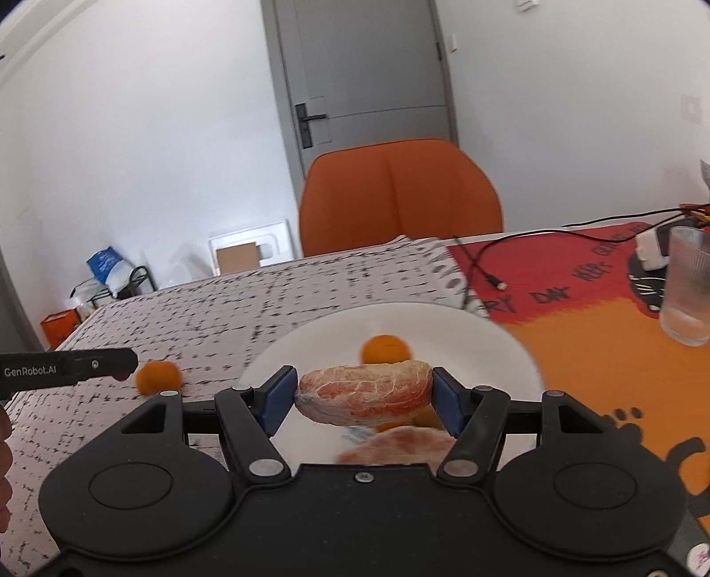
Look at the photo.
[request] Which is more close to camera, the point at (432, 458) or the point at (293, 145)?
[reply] the point at (432, 458)
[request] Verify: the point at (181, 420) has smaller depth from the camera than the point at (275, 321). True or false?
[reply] true
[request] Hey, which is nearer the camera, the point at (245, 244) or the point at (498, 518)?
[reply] the point at (498, 518)
